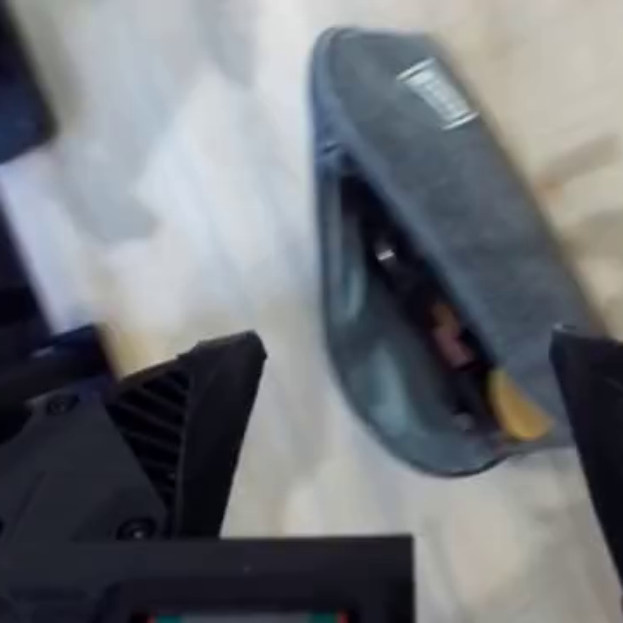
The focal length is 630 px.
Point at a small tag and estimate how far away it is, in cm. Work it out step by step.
Position in the image: (424, 77)
Edge pixels: (413, 65), (459, 123)
Size in the image = sqrt((459 - 413)^2 + (123 - 65)^2) = 74 px
True size ≈ 3.7 cm
Distance from the camera = focal length * true size / size in the image = 630 * 3.7 / 74 = 31.5 cm
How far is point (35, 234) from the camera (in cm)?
44.8
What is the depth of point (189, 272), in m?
0.41
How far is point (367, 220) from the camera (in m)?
0.30
